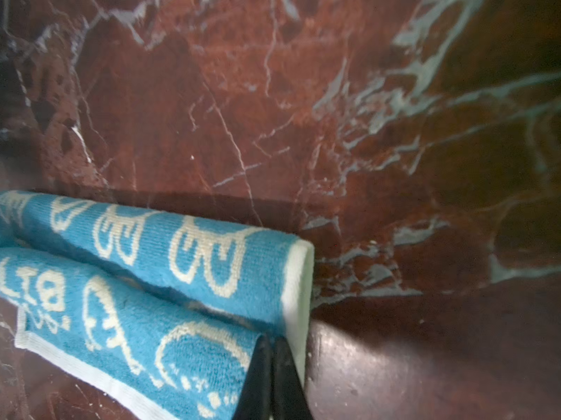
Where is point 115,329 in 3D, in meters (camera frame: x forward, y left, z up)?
(0.116, 0.084, -0.057)

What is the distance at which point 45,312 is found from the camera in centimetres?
13.6

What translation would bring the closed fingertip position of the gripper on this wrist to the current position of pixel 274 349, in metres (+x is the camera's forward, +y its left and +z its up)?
(-0.010, -0.003, 0.005)

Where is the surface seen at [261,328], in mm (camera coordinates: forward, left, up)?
(99, 8, -47)

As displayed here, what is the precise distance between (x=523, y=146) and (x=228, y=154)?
10.8 cm

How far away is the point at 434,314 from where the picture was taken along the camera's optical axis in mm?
91

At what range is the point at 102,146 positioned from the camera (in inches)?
5.77

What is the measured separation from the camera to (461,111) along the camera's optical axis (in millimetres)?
81

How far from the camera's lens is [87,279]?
0.126 m

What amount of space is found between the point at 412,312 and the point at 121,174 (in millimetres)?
168

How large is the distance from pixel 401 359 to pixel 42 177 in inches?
10.27

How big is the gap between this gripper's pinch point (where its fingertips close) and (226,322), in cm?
2.4

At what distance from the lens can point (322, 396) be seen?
0.112 m

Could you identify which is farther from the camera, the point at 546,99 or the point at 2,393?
the point at 2,393

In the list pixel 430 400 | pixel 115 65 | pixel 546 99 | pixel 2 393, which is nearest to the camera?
pixel 546 99

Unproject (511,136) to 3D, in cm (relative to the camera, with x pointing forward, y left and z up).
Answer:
(7.8, -7.2, 2.2)

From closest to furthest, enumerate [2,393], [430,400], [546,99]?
[546,99]
[430,400]
[2,393]

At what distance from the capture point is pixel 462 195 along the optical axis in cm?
8.4

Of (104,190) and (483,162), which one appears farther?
(104,190)

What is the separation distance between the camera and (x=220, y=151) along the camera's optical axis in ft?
0.380

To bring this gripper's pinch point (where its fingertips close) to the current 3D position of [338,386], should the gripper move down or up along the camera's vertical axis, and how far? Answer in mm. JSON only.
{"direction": "down", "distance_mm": 24}

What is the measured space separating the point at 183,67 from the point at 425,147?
11.5 cm

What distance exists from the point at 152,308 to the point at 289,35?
5.21 inches

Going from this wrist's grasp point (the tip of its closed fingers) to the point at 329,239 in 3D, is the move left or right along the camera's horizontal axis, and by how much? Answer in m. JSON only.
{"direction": "right", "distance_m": 0.026}

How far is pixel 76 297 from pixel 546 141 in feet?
0.686

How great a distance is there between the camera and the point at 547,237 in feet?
0.255

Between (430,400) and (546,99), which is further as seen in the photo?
(430,400)
